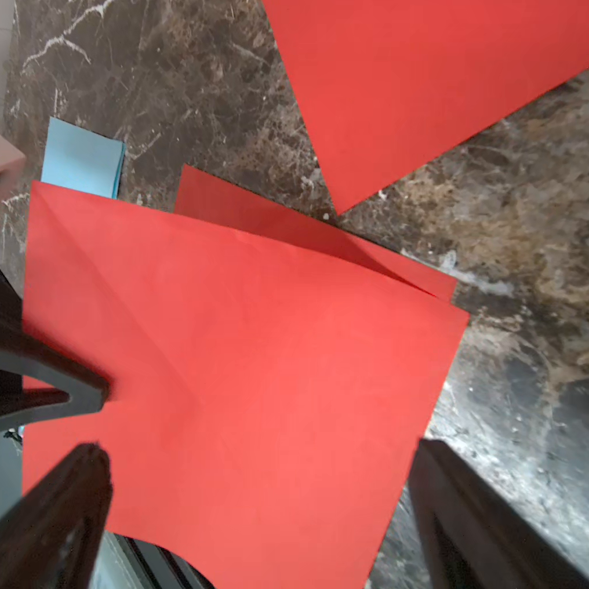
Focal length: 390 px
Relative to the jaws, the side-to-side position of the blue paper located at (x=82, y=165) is 17.9cm left.
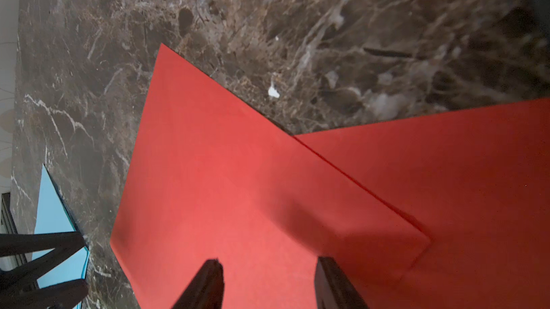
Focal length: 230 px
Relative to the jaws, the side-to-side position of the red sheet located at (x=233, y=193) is 2.1cm left.
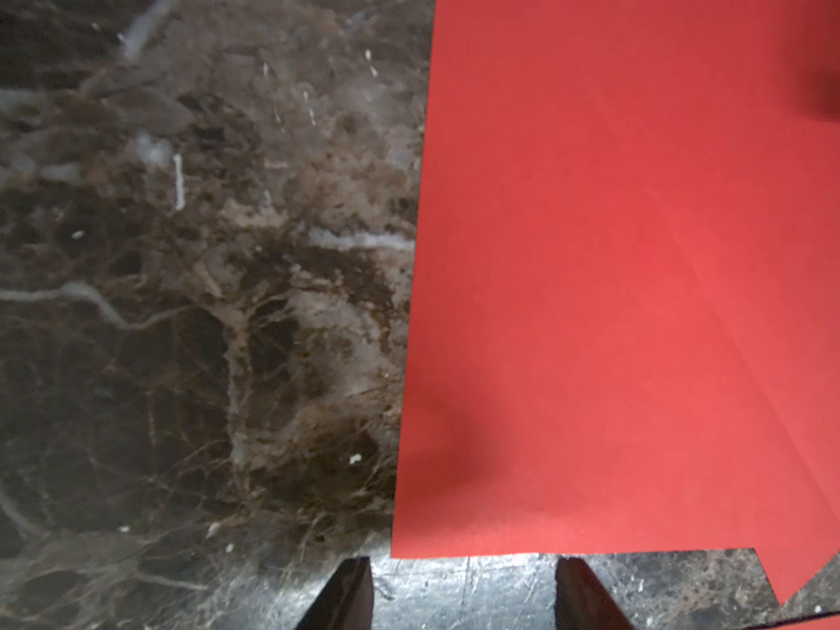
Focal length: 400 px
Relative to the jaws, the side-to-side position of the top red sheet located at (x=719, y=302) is 9.0cm right.
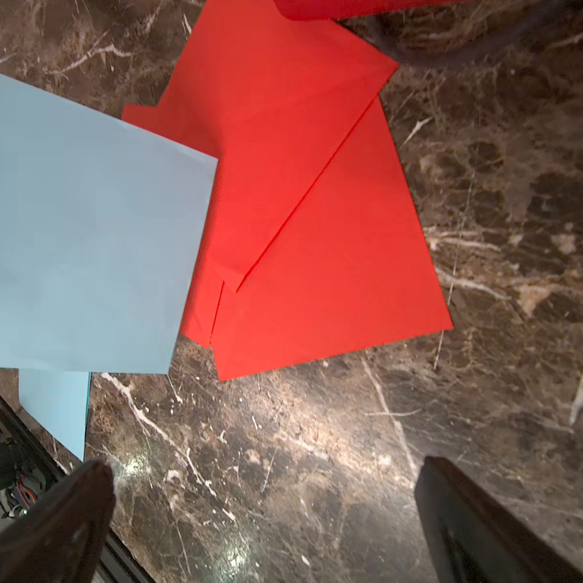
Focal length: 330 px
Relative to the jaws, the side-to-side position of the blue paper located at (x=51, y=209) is 14.9cm left.
